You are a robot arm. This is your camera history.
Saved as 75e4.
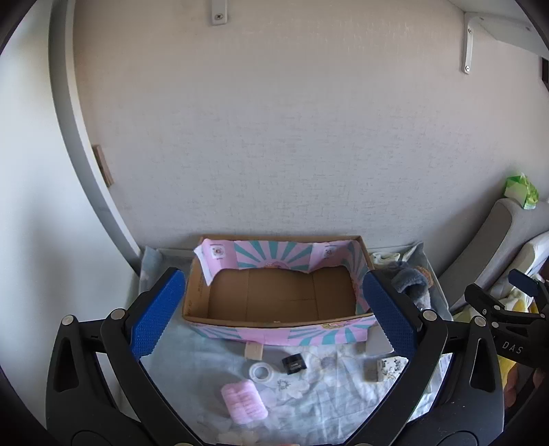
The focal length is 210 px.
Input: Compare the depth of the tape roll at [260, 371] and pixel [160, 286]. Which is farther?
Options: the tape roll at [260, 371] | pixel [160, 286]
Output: the tape roll at [260, 371]
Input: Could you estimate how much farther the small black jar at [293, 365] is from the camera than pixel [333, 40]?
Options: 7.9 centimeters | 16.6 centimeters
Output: 7.9 centimeters
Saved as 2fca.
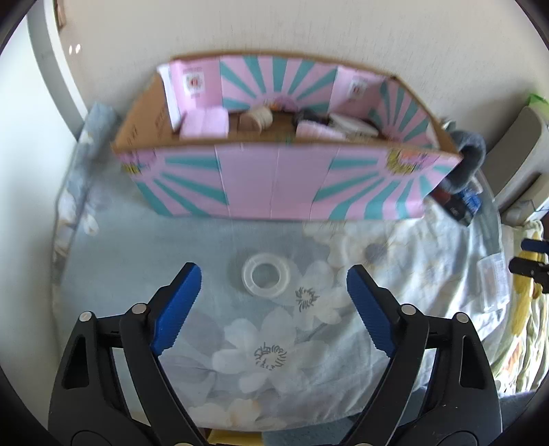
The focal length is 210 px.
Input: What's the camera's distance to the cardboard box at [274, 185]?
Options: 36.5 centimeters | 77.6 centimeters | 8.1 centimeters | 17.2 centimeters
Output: 17.2 centimeters
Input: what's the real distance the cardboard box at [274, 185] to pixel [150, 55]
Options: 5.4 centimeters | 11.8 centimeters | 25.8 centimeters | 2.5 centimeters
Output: 25.8 centimeters
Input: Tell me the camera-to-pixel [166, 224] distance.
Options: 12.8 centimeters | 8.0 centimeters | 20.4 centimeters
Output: 20.4 centimeters
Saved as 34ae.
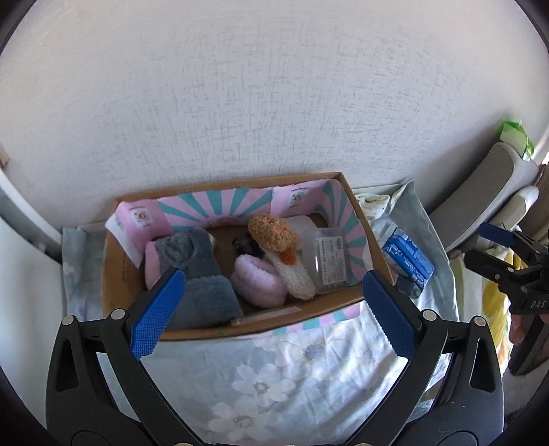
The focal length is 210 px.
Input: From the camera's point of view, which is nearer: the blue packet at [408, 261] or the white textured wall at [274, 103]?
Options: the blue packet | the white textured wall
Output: the white textured wall
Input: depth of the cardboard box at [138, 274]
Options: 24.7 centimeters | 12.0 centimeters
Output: 24.7 centimeters
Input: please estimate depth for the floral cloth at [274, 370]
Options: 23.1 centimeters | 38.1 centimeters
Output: 23.1 centimeters
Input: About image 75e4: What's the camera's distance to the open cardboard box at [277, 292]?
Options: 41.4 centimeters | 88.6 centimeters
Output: 41.4 centimeters
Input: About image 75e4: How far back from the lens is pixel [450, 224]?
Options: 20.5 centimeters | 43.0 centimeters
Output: 43.0 centimeters
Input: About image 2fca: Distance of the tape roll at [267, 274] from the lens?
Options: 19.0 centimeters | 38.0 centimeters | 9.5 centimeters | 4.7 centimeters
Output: 19.0 centimeters
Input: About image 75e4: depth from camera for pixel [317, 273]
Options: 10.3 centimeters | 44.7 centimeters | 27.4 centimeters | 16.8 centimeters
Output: 44.7 centimeters
